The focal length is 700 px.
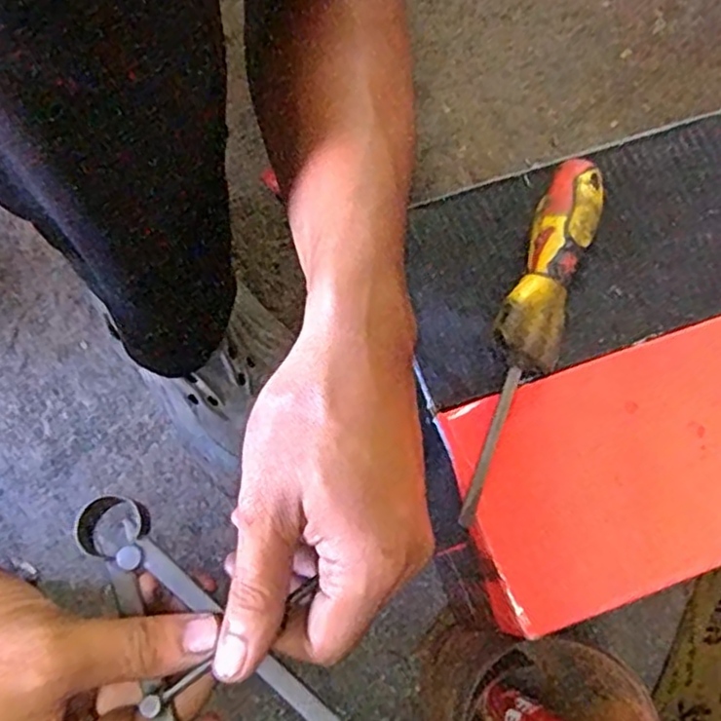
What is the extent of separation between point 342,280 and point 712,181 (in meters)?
0.272

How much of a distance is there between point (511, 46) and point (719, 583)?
515 millimetres

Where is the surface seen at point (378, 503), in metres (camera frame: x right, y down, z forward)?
(0.006, 0.050, 0.245)

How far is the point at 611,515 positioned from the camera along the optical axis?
13.83 inches

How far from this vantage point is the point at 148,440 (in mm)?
558

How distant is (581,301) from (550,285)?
0.038 metres

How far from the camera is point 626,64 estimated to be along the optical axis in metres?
0.679

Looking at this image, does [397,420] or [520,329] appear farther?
[520,329]

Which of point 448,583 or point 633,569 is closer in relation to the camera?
point 633,569

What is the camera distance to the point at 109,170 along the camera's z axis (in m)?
0.429

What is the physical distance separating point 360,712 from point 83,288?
402mm

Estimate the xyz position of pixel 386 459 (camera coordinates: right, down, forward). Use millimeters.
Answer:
(9, 36, 253)

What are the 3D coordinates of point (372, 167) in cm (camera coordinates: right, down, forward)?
(0.5, -8.2, 29.8)

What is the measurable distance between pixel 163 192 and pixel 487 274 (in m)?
0.202

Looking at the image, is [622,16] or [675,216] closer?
[675,216]

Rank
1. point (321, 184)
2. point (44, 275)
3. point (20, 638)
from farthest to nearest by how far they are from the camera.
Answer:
point (44, 275)
point (321, 184)
point (20, 638)

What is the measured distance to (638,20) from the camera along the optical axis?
2.262 feet

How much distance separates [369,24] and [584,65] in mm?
438

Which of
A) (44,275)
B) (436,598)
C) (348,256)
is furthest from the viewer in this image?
(44,275)

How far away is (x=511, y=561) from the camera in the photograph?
0.336 m

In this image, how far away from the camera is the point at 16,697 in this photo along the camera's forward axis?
226 millimetres

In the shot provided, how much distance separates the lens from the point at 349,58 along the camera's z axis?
31.9cm

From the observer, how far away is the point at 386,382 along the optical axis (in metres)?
0.262
